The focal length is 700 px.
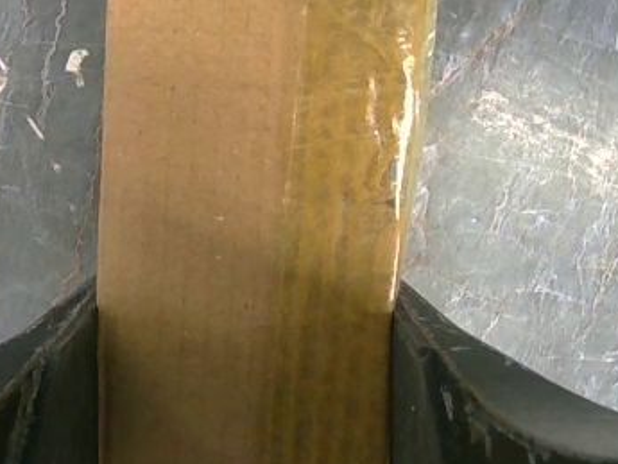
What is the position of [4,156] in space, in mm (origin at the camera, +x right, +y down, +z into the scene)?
(-91, -22, 202)

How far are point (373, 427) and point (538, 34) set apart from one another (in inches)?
5.38

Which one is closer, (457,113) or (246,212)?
(246,212)

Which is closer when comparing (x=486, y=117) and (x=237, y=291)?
(x=237, y=291)

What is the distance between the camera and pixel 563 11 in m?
0.207

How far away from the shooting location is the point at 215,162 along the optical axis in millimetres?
115

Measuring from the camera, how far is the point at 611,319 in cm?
22.1

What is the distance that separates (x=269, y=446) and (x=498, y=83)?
134mm

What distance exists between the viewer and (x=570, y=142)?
0.213 metres

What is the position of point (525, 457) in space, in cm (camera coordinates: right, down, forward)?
(1.9, 2.0, 6.6)

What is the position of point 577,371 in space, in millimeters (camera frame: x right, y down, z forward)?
(82, 42, 223)

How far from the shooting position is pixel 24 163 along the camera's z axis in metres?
0.203

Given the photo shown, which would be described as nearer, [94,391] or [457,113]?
[94,391]

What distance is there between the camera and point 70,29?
19.8cm

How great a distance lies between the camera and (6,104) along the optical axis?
7.86 inches

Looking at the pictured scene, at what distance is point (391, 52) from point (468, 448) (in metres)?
0.062

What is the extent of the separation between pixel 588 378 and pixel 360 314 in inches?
5.24

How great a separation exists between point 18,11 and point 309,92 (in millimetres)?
125

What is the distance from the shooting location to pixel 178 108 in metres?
0.114

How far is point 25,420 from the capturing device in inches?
3.33
